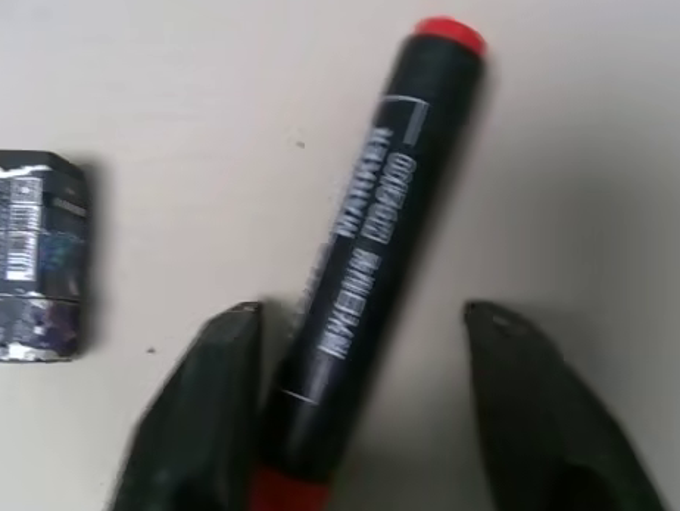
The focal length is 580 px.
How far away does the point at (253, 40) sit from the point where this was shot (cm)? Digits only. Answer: 12.9
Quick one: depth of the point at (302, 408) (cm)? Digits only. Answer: 10.9
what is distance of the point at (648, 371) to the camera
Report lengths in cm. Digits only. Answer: 11.5
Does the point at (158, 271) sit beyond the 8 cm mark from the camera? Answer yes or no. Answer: Yes
